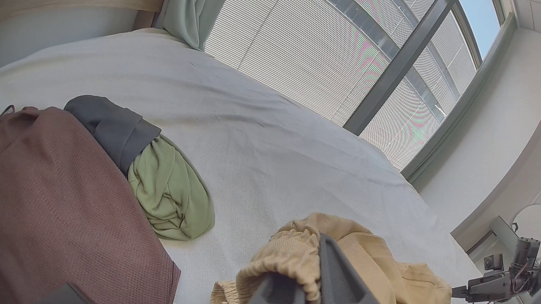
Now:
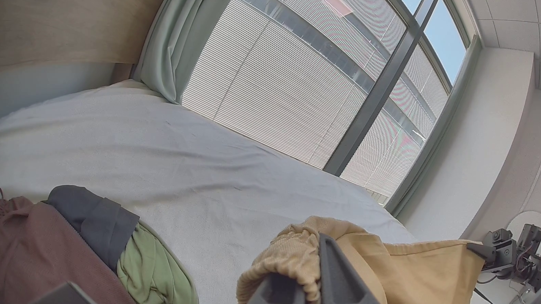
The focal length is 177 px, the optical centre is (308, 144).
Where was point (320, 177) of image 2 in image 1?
[340, 132]
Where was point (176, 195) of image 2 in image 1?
[200, 120]
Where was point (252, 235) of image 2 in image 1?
[274, 166]
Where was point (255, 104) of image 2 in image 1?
[278, 58]
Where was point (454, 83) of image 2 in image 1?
[484, 58]
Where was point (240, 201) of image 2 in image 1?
[263, 137]
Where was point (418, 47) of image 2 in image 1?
[450, 15]
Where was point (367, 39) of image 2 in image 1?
[396, 3]
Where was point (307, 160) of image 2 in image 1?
[326, 117]
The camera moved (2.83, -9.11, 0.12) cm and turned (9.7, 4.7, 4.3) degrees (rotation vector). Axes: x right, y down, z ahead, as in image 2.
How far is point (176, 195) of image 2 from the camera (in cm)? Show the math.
In image 1: (200, 120)
Lens distortion: too large to triangulate
Depth by eye ≈ 33.4 cm
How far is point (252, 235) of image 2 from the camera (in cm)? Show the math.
In image 1: (274, 166)
Lens distortion: too large to triangulate
Depth by eye ≈ 38.0 cm
